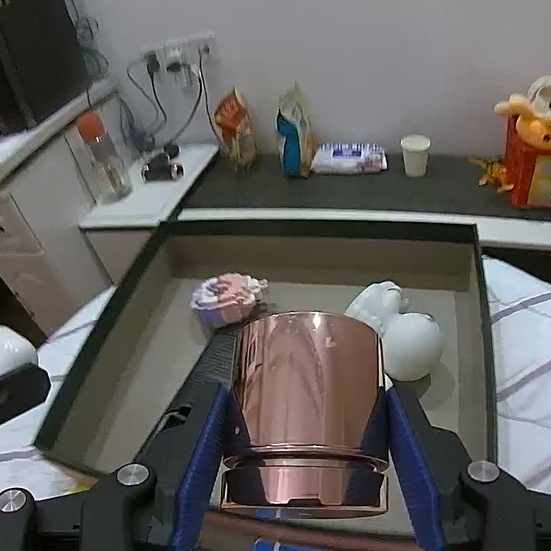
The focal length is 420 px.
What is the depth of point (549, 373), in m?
0.268
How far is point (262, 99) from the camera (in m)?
1.110
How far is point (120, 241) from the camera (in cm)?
108.1
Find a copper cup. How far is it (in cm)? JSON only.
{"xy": [306, 426], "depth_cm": 9.6}
